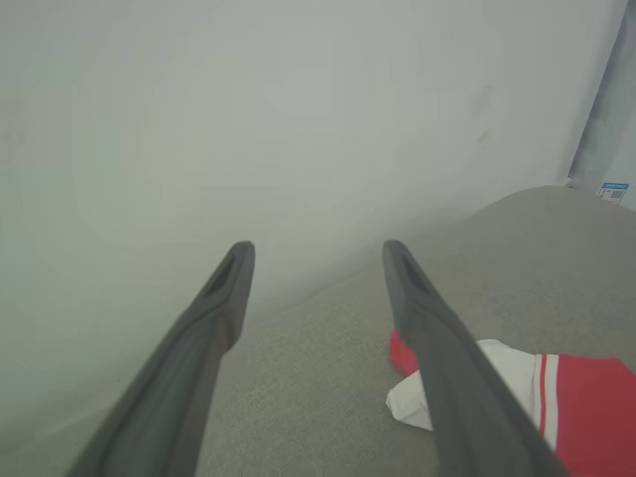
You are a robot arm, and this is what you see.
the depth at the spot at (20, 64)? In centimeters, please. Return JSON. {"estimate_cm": 29.7}
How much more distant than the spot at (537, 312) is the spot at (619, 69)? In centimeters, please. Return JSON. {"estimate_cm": 35.1}
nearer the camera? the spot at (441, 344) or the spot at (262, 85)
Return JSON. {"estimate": "spot at (441, 344)"}
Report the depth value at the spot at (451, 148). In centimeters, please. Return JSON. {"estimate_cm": 62.9}
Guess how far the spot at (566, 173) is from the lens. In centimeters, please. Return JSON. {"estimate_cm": 90.3}
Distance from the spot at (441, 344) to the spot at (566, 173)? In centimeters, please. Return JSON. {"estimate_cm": 111.2}
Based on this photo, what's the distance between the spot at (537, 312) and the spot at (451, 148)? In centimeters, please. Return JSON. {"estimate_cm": 37.7}
